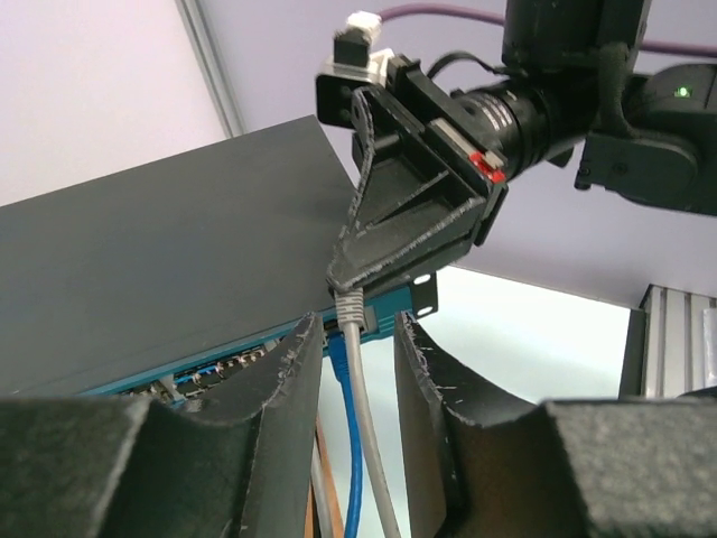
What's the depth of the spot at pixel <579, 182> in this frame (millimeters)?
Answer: approx. 245 mm
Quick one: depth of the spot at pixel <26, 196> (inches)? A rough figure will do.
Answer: approx. 22 in
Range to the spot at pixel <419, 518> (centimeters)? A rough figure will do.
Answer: approx. 8 cm
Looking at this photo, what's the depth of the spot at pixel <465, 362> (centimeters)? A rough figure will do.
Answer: approx. 60 cm
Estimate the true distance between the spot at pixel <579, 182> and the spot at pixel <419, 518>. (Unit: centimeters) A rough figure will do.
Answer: approx. 22 cm
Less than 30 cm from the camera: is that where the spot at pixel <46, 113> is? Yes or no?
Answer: no
